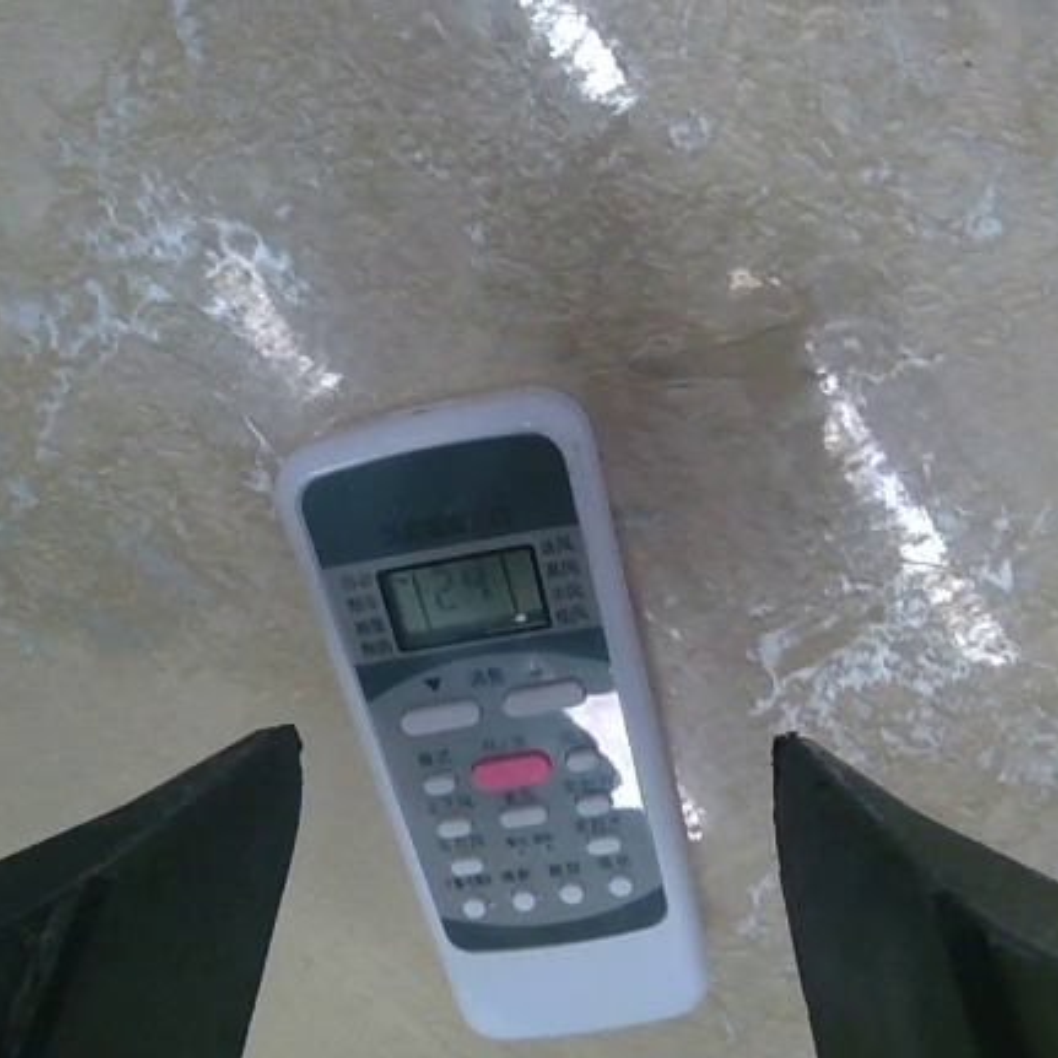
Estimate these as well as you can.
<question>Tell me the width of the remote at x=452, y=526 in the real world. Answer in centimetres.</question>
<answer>5.2cm</answer>
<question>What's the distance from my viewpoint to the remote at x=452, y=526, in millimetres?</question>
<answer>157mm</answer>
